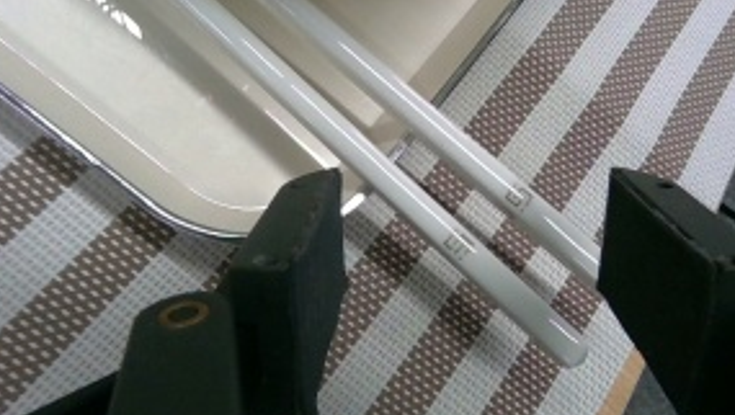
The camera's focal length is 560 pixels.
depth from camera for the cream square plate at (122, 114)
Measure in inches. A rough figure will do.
5
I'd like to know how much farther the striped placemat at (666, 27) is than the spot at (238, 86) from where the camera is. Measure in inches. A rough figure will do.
1
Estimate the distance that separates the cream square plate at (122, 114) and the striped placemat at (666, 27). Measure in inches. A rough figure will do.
6
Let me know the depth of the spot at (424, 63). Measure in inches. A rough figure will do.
6
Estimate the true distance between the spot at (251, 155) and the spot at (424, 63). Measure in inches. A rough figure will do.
2
